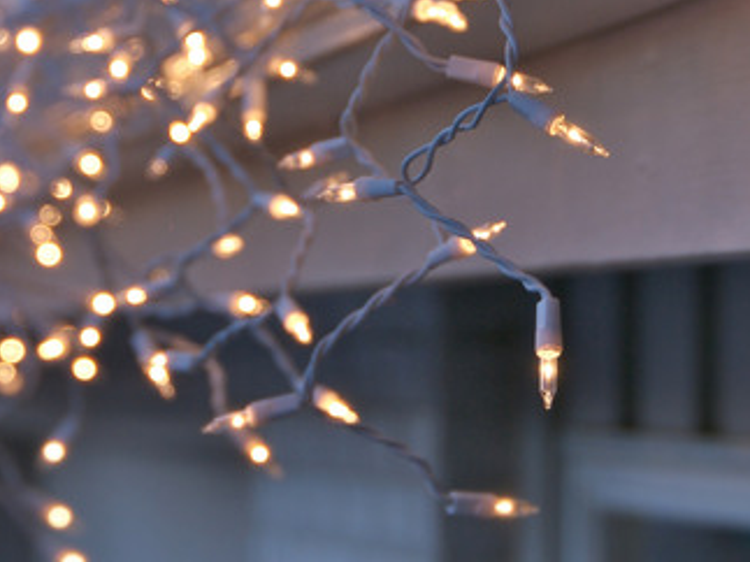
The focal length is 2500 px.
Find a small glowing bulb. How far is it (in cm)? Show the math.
Pixel: (549, 347)
Endpoints: (546, 409), (549, 293)
Size in the image = √((549 - 546)² + (409 - 293)²) = 116 px
Real size ≈ 4.1 cm
Distance from the camera = focal length × real size / size in the image = 2500 × 4.1 / 116 = 88.4 cm
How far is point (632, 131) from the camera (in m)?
1.14
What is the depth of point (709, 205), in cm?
109.0
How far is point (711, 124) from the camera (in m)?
1.09
